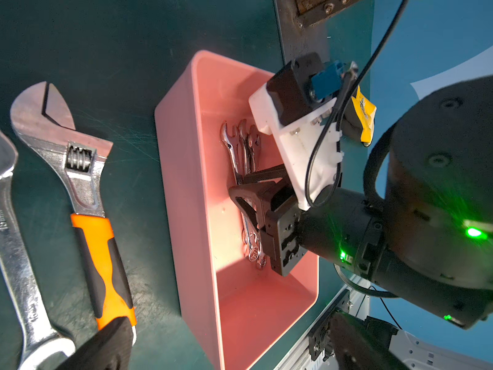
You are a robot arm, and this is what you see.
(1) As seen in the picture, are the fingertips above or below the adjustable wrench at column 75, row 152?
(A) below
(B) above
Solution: (A)
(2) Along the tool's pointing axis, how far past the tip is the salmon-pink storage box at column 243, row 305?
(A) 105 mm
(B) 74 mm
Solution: (A)
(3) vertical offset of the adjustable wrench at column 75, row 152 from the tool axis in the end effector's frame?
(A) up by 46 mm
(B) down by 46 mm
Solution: (A)
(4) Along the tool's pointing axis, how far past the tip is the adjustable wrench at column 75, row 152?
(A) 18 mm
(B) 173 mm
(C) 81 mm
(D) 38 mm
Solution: (C)
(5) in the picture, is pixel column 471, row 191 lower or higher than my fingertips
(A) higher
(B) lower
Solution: (A)
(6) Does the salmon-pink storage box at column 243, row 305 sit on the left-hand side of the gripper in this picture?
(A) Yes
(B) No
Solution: (B)
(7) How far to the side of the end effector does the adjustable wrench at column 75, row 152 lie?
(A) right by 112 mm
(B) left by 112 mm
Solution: (B)
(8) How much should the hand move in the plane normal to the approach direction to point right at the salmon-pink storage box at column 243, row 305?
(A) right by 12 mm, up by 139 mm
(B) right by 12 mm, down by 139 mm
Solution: (B)
